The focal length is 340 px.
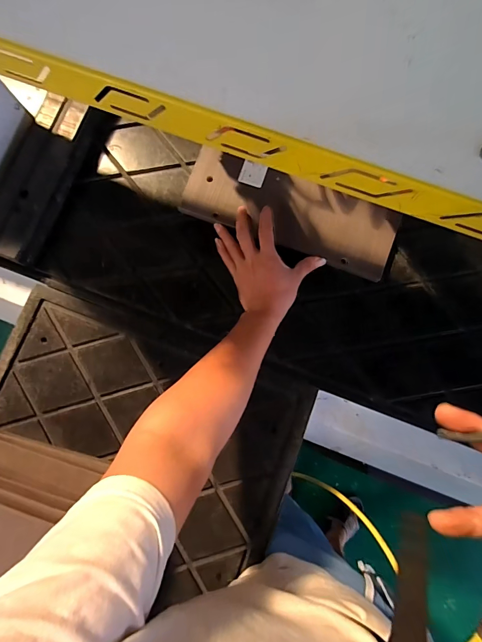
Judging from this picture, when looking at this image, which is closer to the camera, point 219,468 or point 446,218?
point 446,218

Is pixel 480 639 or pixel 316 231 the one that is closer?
pixel 480 639

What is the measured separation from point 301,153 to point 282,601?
0.45 m

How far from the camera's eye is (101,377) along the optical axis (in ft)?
1.80

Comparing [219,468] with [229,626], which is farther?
[219,468]

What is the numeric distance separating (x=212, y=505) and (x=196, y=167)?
0.54 m

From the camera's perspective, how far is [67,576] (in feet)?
0.66

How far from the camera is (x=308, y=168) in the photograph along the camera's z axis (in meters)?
0.33

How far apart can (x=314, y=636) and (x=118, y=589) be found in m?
0.23

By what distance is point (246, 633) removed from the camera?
0.29 m

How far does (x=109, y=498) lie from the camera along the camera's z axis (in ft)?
0.81

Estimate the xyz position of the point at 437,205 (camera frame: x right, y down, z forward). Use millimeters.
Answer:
(177, -104, 308)

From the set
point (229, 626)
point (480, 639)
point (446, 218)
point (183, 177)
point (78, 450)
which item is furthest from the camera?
point (183, 177)

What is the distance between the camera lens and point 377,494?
1.30m

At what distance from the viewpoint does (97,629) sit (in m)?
0.19

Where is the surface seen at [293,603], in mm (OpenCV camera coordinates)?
(55, 295, 358)

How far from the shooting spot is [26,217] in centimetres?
54.2

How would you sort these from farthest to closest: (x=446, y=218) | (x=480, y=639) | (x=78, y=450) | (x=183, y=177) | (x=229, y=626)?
(x=183, y=177) > (x=78, y=450) > (x=446, y=218) > (x=229, y=626) > (x=480, y=639)

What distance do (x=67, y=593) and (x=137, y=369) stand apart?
369 millimetres

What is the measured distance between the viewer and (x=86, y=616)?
0.629 ft

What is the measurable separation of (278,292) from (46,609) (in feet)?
1.37

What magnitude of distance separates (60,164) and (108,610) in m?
0.60

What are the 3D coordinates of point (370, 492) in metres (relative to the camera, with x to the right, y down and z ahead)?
(0.498, 0.660, 1.316)
